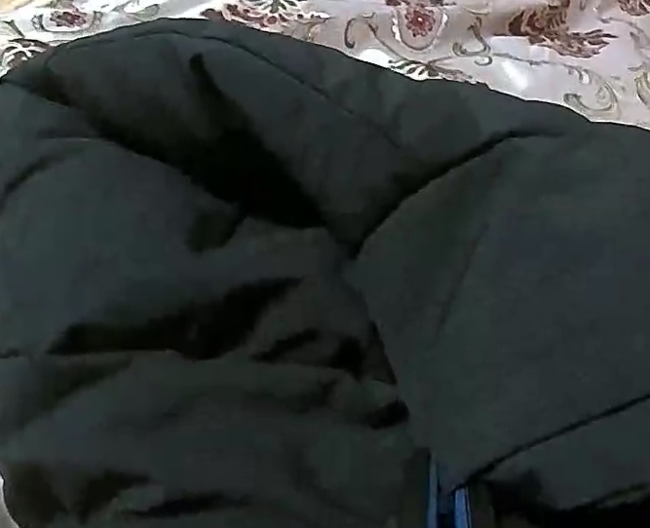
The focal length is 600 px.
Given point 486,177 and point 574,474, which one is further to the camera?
point 486,177

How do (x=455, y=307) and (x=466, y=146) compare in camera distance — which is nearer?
(x=455, y=307)

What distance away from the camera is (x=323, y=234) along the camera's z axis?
0.556 feet

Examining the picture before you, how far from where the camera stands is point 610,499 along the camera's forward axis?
0.278 feet

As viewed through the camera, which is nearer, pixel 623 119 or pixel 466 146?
pixel 466 146

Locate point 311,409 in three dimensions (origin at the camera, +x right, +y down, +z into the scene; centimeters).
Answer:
(-0.4, 3.5, 14.3)

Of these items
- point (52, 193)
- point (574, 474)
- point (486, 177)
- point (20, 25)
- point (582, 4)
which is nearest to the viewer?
point (574, 474)

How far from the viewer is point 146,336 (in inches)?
6.06

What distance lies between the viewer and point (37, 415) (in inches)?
5.70

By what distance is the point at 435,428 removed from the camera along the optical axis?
11.4cm

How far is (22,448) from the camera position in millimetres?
142

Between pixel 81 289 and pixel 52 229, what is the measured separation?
26 mm

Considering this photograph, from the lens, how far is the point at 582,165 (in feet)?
0.484

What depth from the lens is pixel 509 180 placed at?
0.148m

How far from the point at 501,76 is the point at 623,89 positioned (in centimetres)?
12.1

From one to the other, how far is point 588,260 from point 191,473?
4.02 inches

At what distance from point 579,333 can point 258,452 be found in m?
0.076

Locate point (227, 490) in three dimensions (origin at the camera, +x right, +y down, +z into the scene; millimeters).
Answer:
(-23, 50, 129)

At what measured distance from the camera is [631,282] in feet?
0.369

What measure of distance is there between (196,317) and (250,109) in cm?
6.0

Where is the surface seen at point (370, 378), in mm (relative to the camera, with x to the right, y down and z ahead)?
(11, 28, 148)

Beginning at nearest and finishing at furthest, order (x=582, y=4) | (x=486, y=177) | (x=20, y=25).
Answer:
(x=486, y=177), (x=20, y=25), (x=582, y=4)

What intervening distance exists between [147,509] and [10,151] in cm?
13.4
